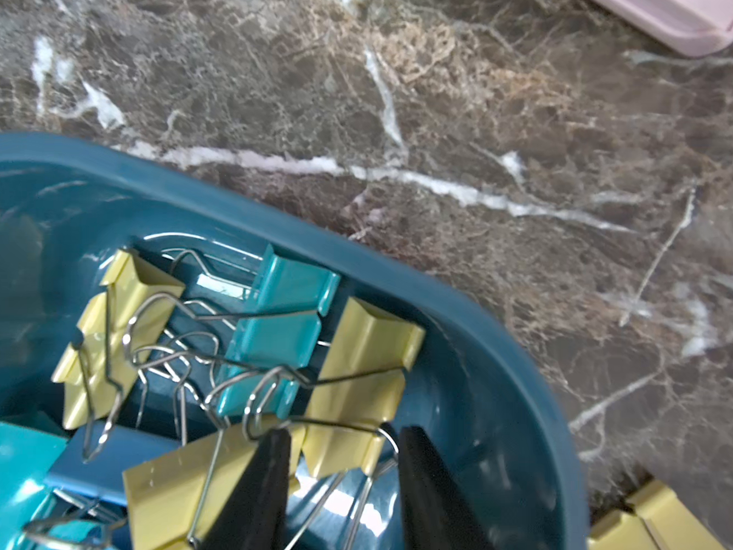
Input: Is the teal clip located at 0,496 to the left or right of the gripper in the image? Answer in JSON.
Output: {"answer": "left"}
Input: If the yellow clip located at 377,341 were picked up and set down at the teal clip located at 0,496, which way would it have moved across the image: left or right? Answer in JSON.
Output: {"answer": "left"}
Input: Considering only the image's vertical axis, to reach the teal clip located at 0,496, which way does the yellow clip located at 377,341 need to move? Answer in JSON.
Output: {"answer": "down"}
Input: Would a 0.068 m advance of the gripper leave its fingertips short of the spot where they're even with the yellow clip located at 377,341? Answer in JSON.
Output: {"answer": false}
